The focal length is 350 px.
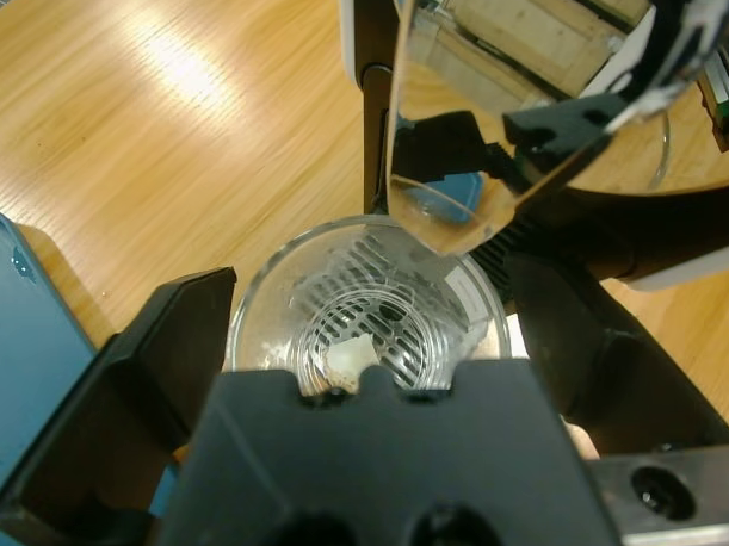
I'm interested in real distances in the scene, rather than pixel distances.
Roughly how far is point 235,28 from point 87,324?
21.6 centimetres

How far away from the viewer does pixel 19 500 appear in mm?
48

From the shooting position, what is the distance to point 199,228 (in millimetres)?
213

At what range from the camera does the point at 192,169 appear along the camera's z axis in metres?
0.223

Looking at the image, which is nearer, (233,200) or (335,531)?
(335,531)

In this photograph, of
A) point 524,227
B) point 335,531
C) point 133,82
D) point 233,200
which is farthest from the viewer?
point 133,82

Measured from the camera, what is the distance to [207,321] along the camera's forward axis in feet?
0.332

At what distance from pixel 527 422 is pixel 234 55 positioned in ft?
0.931

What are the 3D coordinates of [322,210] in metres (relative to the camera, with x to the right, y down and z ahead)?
(-0.025, -0.038, 0.218)

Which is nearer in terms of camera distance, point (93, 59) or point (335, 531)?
point (335, 531)

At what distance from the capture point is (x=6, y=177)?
0.218m

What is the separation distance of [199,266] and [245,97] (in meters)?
0.117

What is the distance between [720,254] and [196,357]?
0.390 feet

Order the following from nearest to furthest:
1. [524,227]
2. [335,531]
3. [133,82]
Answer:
[335,531], [524,227], [133,82]

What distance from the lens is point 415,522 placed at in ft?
0.125

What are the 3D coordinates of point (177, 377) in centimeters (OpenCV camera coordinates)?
(-4.5, 2.5, 8.4)

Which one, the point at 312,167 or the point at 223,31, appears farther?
the point at 223,31

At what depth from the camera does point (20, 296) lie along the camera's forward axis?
196 millimetres

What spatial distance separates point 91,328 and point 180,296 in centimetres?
15.0

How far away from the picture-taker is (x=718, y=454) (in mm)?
47

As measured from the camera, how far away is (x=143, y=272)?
20.4 centimetres

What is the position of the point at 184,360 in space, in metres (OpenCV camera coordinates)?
(-0.045, 0.022, 0.088)

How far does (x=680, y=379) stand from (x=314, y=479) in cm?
6.6
